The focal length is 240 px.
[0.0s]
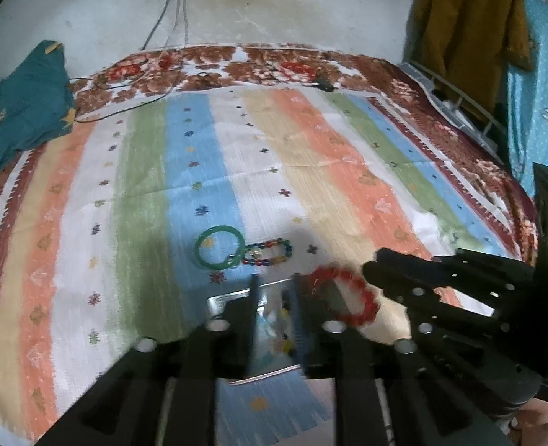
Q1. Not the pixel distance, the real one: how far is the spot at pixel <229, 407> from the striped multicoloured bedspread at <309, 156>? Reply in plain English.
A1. The estimated distance from the striped multicoloured bedspread at <309, 156> to the spot at pixel <229, 407> is 46.0 cm.

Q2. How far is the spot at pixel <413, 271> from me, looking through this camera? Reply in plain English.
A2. The camera is separated from the spot at pixel <413, 271> by 13.5 cm.

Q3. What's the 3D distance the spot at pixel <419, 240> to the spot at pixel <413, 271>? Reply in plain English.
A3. The vector from the spot at pixel <419, 240> to the spot at pixel <413, 271> has a length of 31.8 cm.

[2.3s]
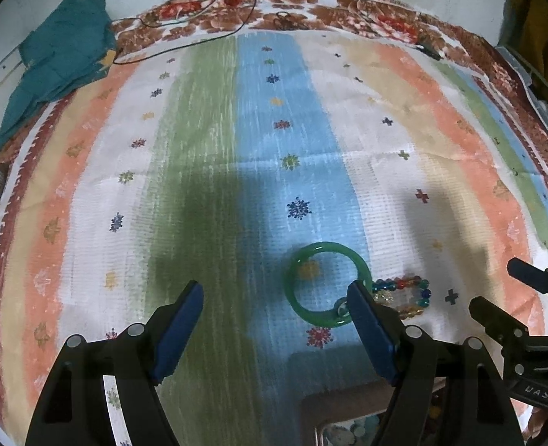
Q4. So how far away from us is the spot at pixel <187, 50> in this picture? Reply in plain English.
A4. From the lens, the spot at pixel <187, 50> is about 37.6 cm away.

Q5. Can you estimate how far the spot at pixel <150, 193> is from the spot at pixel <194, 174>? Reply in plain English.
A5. The spot at pixel <194, 174> and the spot at pixel <150, 193> sit about 5.2 cm from each other.

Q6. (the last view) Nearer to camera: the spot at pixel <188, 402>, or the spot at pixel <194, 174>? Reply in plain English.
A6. Out of the spot at pixel <188, 402> and the spot at pixel <194, 174>, closest to the camera is the spot at pixel <188, 402>.

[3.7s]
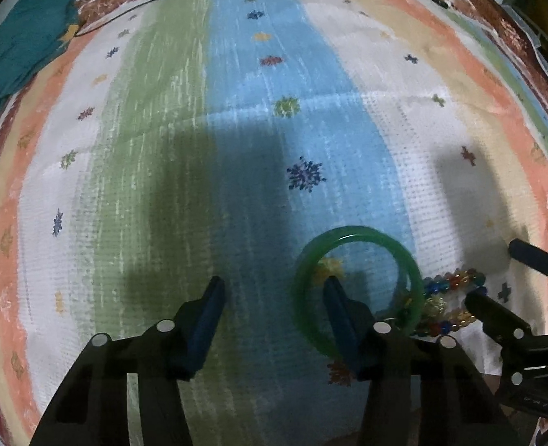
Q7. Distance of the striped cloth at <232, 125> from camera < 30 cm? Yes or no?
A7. Yes.

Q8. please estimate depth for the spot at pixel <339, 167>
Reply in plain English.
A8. From the look of it, the spot at pixel <339, 167> is 13.9 cm from the camera.

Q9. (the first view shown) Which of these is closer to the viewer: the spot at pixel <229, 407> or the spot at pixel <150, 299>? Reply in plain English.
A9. The nearer to the camera, of the spot at pixel <229, 407> and the spot at pixel <150, 299>, is the spot at pixel <229, 407>.

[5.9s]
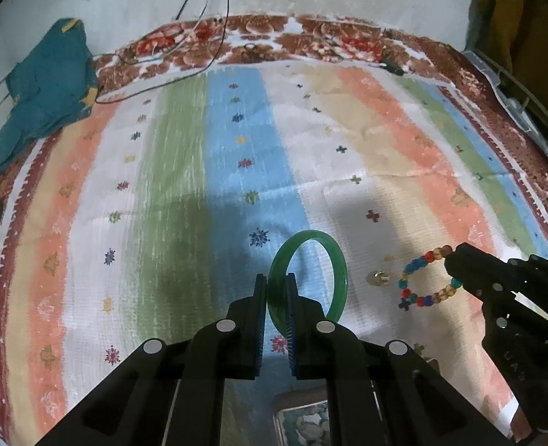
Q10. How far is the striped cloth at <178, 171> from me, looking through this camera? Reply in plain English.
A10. Looking through the camera, the striped cloth at <178, 171> is about 31.2 cm away.

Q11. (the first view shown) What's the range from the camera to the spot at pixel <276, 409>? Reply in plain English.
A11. The camera sees the spot at pixel <276, 409> at a depth of 19.2 cm.

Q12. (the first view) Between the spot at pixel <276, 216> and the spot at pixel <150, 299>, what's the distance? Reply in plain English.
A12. The distance from the spot at pixel <276, 216> to the spot at pixel <150, 299> is 22.6 cm.

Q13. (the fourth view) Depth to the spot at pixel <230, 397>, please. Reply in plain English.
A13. Relative to the camera, the spot at pixel <230, 397> sits at a depth of 17.3 cm.

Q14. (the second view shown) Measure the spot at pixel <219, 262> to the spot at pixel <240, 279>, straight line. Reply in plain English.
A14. distance from the spot at pixel <219, 262> to the spot at pixel <240, 279> is roughly 2.4 cm

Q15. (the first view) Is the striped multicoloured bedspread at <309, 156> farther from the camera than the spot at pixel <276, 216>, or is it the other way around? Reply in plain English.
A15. Comparing how far the striped multicoloured bedspread at <309, 156> and the spot at pixel <276, 216> are from the camera, the farther is the striped multicoloured bedspread at <309, 156>.

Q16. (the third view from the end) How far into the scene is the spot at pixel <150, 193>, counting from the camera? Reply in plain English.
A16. In camera coordinates, the spot at pixel <150, 193> has a depth of 22.5 cm.

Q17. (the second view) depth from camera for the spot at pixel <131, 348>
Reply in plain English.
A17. The depth of the spot at pixel <131, 348> is 6.2 cm.

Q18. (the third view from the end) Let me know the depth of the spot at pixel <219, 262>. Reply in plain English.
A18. The camera's distance to the spot at pixel <219, 262> comes out to 19.9 cm.

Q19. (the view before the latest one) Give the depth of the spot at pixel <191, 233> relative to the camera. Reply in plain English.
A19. The estimated depth of the spot at pixel <191, 233> from the camera is 13.0 cm.

